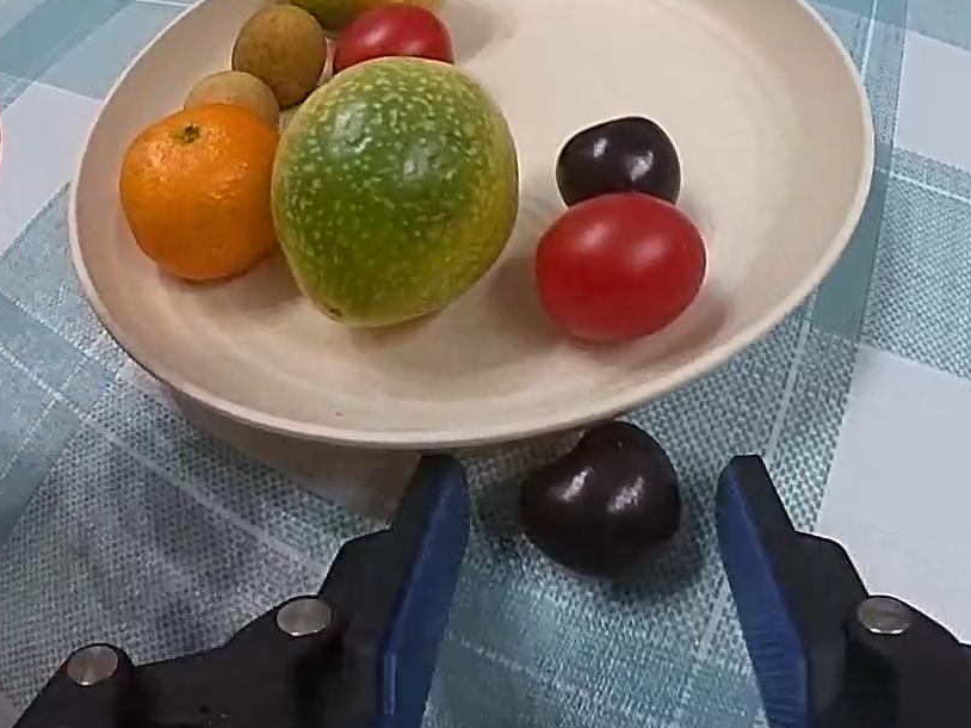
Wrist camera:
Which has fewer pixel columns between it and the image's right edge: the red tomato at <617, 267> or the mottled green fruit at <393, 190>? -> The red tomato
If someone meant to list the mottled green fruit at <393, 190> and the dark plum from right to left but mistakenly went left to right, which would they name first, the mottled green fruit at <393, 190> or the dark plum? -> The mottled green fruit
